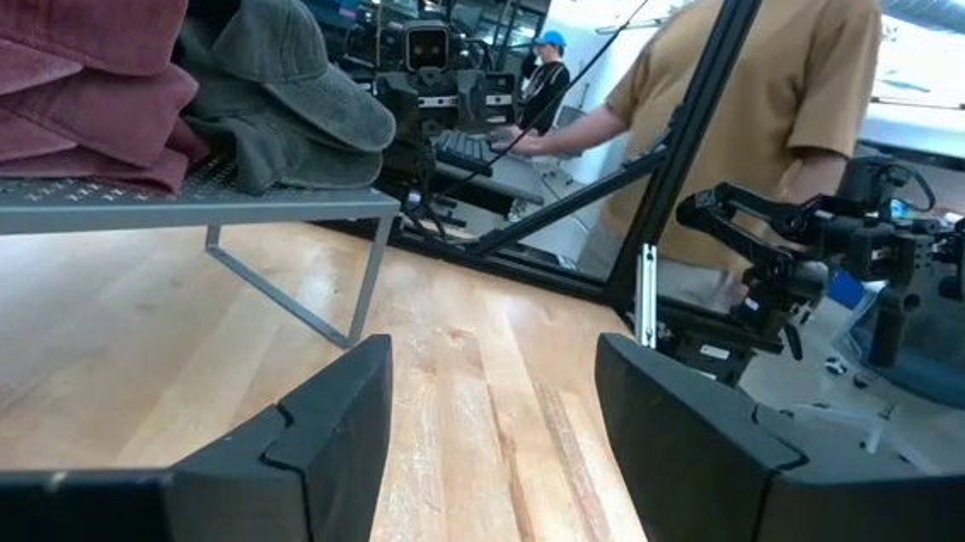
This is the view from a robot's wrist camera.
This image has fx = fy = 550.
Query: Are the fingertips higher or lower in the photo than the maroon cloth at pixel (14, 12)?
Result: lower
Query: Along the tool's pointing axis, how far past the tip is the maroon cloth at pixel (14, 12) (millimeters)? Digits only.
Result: 163
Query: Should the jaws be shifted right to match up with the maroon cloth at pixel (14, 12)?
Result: no
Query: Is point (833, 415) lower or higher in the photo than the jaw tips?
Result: lower
